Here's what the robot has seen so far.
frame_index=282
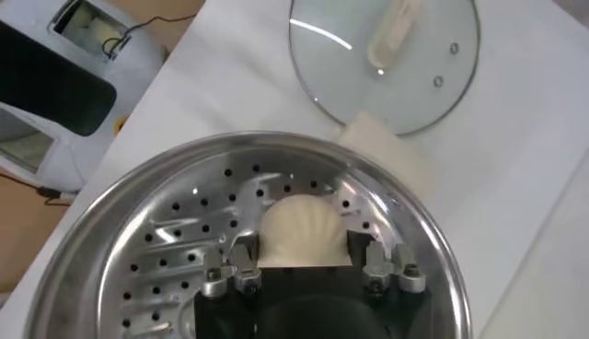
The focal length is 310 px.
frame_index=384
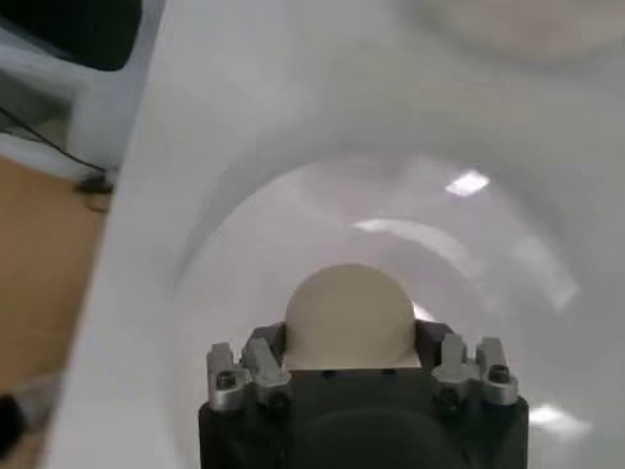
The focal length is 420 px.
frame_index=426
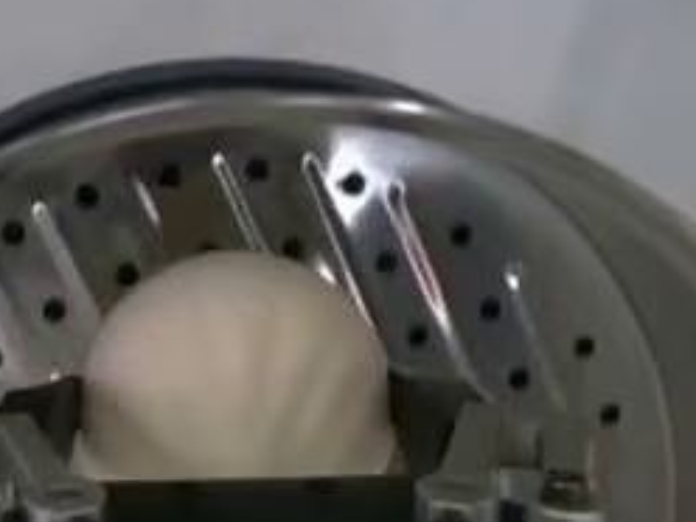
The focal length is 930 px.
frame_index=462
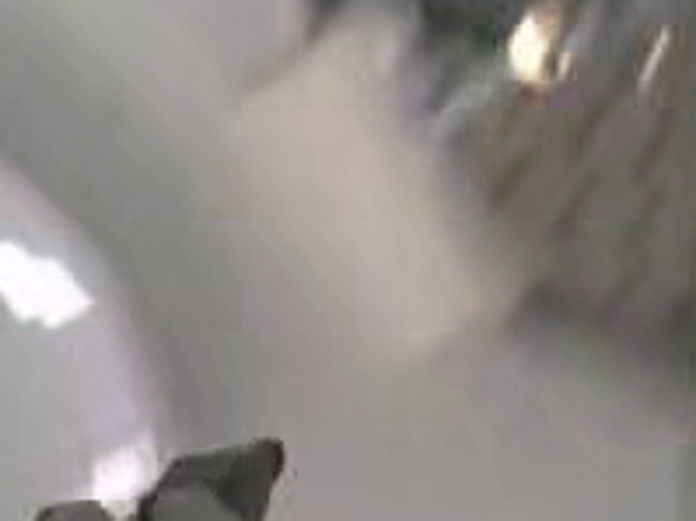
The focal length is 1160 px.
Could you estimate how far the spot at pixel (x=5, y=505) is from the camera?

473 mm

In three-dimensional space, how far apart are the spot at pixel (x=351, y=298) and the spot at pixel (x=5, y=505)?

158 mm

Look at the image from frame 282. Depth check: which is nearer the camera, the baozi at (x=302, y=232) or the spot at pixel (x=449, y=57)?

the baozi at (x=302, y=232)

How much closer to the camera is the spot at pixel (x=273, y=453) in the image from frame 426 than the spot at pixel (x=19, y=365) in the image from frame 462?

239 mm

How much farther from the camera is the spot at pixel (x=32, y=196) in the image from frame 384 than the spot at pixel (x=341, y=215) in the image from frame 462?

609 mm

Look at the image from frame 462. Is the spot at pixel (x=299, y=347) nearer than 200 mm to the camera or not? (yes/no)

no

